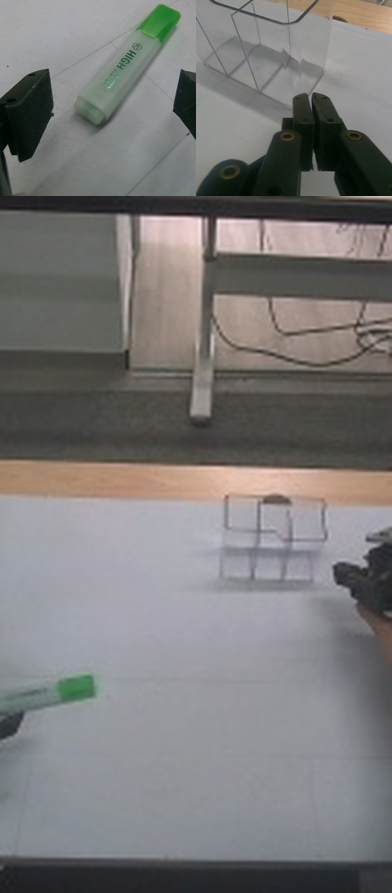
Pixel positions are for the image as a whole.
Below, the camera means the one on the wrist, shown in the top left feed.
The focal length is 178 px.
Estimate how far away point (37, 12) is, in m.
0.164
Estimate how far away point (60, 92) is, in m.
0.129
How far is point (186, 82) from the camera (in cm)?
9.3
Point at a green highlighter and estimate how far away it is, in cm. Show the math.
Pixel: (127, 62)
Edge pixels: (114, 53), (141, 72)
Apparent span = sqrt((141 - 114)^2 + (72 - 53)^2) = 33 px
Actual span: about 2.4 cm
Depth = focal length * actual span / apparent span = 178 * 2.4 / 33 = 12.9 cm
